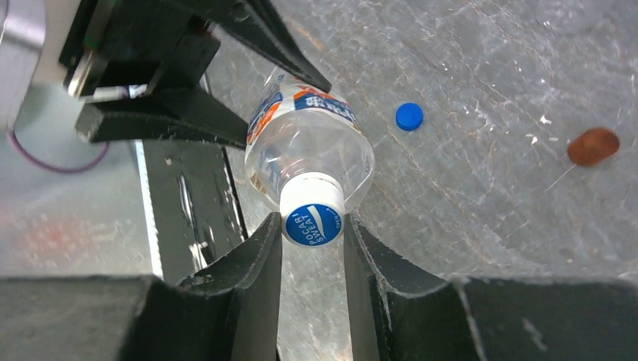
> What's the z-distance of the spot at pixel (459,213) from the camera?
33.4 cm.
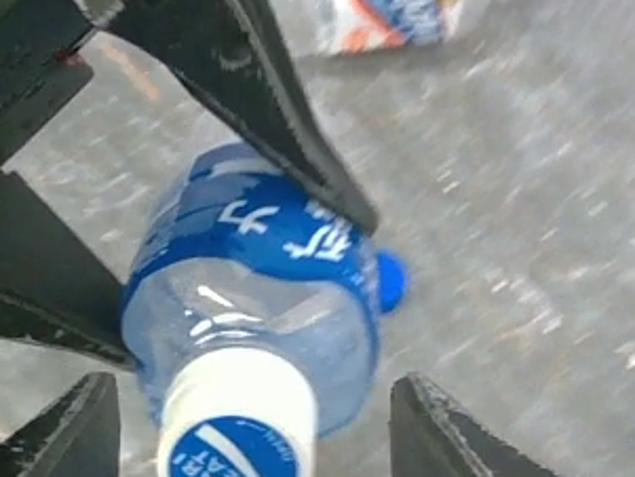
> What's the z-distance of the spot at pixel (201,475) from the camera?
16.7 cm.
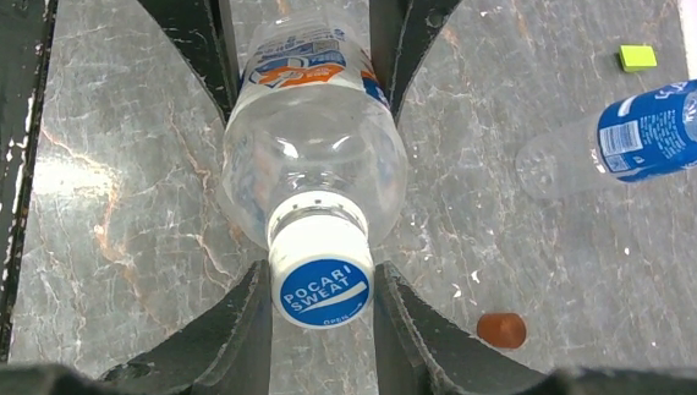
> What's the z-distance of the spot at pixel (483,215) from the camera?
48.5 cm.
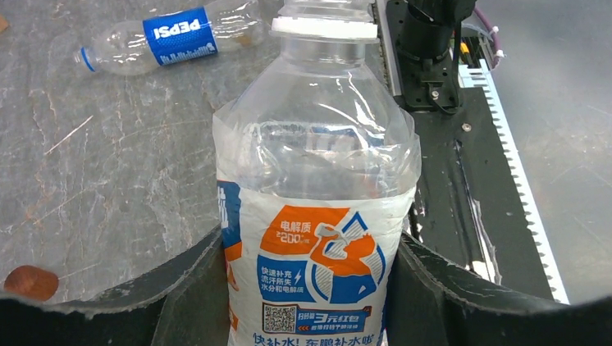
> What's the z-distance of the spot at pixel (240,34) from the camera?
47.0 cm.
